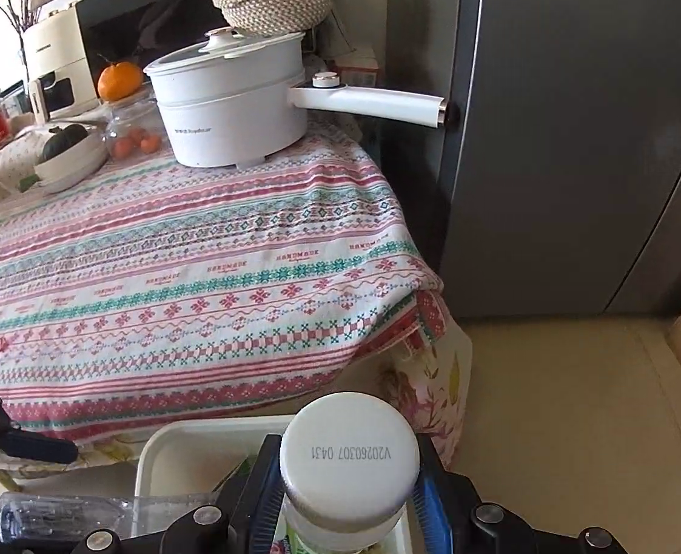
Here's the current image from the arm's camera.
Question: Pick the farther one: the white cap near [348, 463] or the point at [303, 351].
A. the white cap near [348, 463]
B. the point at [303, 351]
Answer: B.

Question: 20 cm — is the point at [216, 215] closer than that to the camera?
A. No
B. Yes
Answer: A.

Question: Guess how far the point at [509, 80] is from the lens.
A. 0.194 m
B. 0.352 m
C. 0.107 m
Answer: B.

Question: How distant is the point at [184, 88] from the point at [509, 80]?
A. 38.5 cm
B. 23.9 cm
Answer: A.

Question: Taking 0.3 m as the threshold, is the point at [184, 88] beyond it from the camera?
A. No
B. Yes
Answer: B.

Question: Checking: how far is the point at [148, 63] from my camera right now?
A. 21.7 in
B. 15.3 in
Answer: A.

